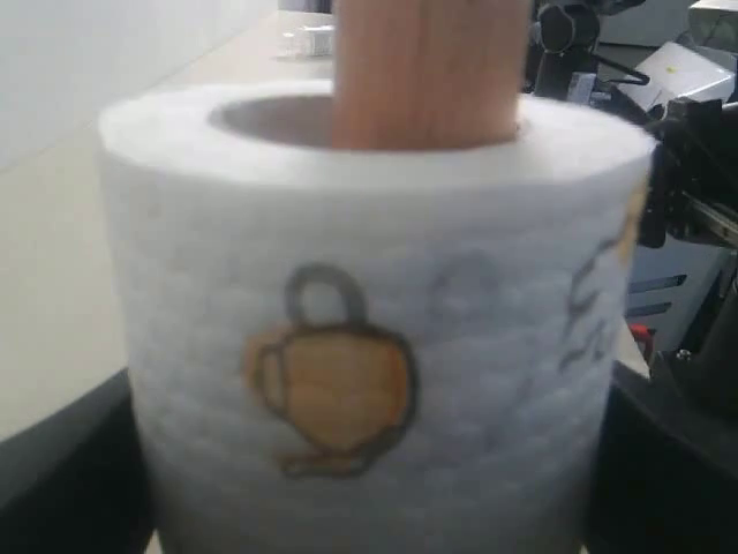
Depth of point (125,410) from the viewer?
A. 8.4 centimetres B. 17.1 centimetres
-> A
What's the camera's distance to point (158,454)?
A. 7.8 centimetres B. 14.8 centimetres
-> A
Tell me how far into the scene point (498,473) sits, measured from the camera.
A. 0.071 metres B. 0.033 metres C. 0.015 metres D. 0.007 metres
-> A
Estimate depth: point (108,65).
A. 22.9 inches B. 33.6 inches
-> B
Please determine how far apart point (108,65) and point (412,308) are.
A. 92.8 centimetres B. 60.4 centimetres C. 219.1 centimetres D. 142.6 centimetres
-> A
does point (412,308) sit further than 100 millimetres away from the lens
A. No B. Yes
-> A
